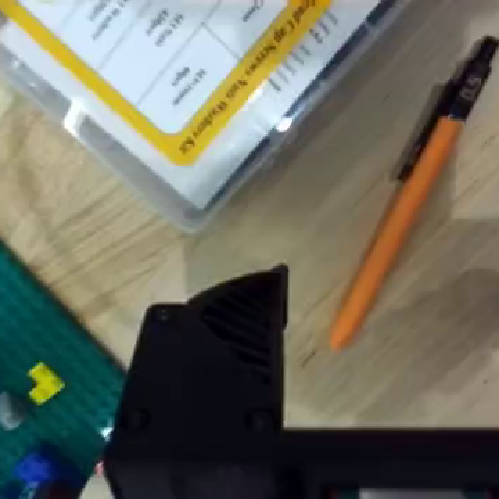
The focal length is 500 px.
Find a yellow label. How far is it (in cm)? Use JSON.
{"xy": [183, 144], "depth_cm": 18.2}
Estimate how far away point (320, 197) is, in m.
0.223
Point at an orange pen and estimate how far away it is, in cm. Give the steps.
Pixel: (435, 143)
Opposite edges: (331, 344), (489, 37)
Size in the image = √((489 − 331)² + (344 − 37)²) = 345 px
Actual size ≈ 14.5 cm
Depth = focal length × actual size / size in the image = 500 × 14.5 / 345 = 21.0 cm
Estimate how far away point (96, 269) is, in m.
0.235
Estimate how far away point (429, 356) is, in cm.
24.4
